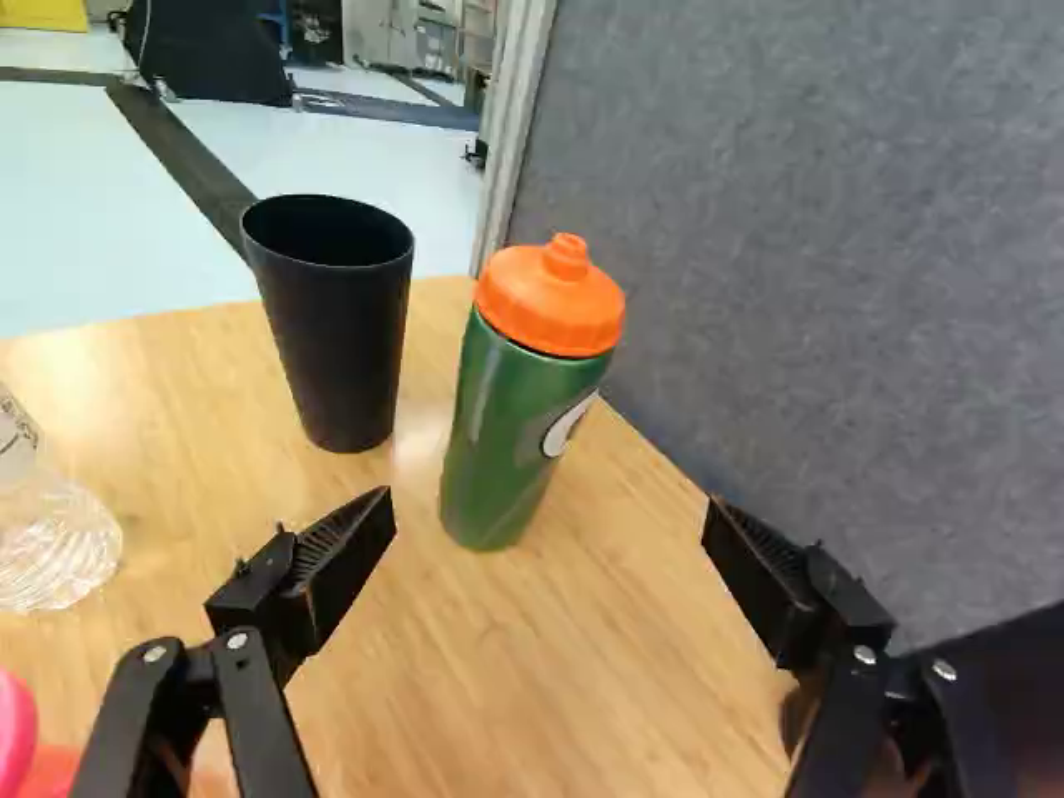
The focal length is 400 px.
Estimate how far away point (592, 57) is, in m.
0.371
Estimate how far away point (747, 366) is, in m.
0.357
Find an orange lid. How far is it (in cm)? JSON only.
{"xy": [549, 298], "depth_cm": 16.5}
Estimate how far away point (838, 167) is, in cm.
27.0
